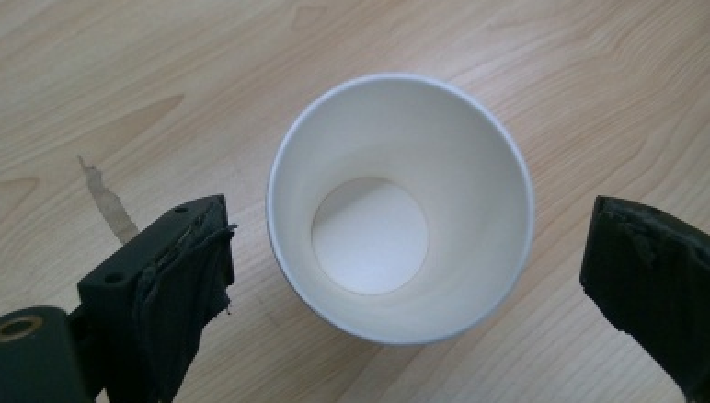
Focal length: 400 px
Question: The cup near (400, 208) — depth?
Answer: Around 18.5 cm

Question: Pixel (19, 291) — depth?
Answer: Around 16.7 cm

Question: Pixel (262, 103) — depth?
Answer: Around 19.3 cm

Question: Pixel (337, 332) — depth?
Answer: Around 17.3 cm

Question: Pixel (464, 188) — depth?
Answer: Around 13.8 cm

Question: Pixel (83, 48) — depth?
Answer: Around 19.2 cm

